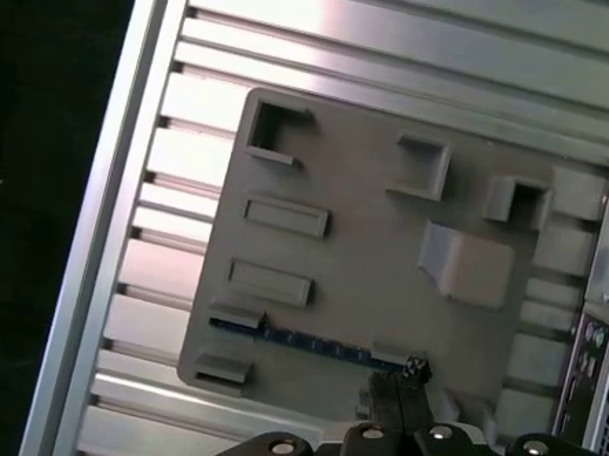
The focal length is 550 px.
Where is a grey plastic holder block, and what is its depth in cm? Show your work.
Pixel: (468, 267)
Opposite edges: (455, 300), (474, 237)
Apparent size = sqrt((474 - 455)^2 + (300 - 237)^2) = 66 px
Real size: about 2.8 cm
Distance = focal length * real size / apparent size = 550 * 2.8 / 66 = 23.3 cm
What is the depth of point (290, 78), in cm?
38.2
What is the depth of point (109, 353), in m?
0.375
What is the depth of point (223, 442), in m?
0.372
